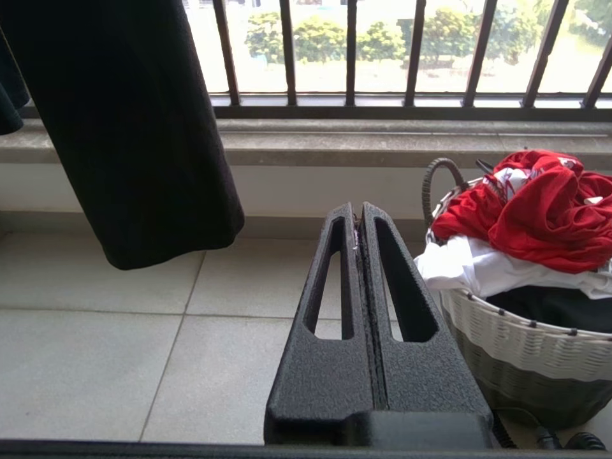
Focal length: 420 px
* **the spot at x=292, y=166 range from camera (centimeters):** 91.7
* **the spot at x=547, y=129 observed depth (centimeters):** 88.1
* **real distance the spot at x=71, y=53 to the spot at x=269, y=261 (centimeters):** 80.7
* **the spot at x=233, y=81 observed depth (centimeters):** 89.0
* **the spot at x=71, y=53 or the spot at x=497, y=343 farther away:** spot at x=497, y=343
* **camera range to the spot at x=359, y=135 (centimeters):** 90.7
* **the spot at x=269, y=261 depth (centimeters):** 102.0
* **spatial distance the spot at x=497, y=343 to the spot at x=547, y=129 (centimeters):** 56.4
